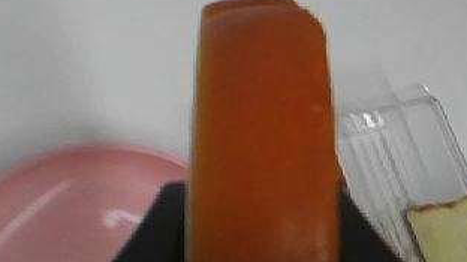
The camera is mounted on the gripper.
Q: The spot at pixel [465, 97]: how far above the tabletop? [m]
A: Approx. 0.000 m.
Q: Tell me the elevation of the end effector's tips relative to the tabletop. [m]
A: Approx. 0.293 m.
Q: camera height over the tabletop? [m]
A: Approx. 0.398 m.
